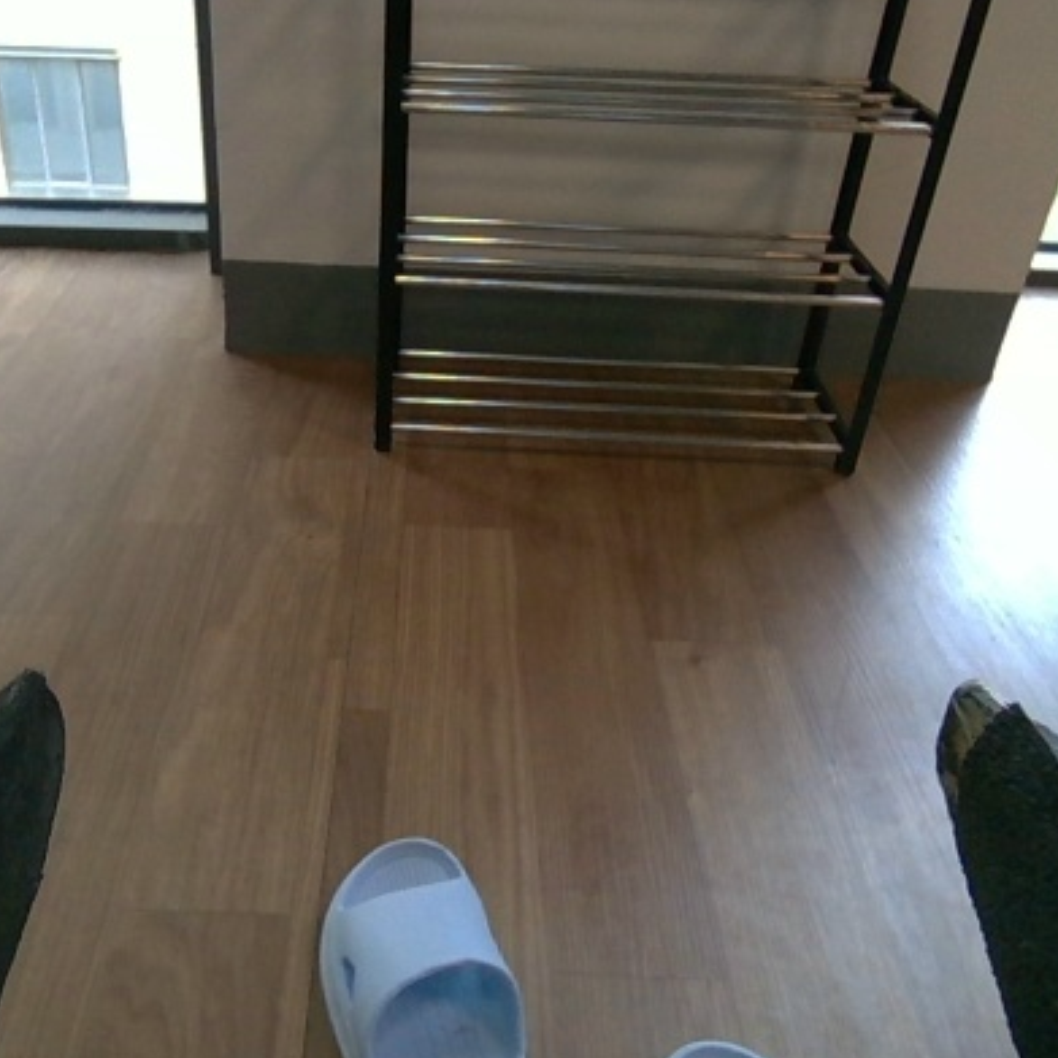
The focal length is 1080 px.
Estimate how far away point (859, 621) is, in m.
0.907
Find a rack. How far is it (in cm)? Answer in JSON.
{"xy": [626, 401], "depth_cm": 124.2}
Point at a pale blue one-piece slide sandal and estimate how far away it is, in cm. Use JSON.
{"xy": [423, 994], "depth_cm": 57.5}
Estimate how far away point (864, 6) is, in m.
1.054
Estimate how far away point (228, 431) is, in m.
1.153
